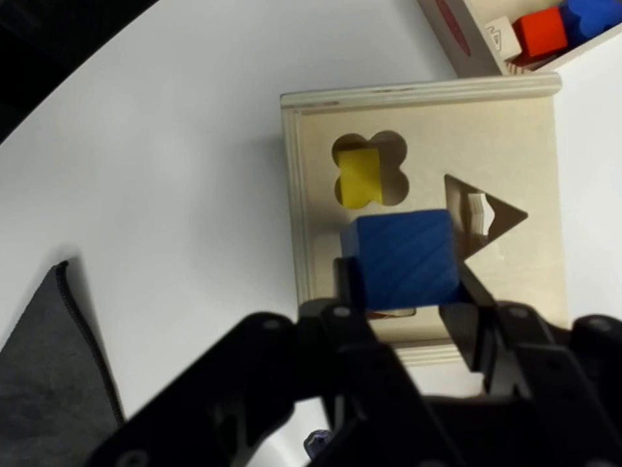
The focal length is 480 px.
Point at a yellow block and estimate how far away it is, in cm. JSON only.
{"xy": [361, 188], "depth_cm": 24.5}
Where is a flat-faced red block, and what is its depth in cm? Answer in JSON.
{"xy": [540, 28], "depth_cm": 34.0}
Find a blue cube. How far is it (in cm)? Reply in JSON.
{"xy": [398, 246], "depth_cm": 15.3}
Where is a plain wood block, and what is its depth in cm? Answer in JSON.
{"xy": [499, 28], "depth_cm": 33.8}
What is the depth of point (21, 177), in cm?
36.5
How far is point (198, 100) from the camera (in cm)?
36.9
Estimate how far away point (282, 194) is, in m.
0.37
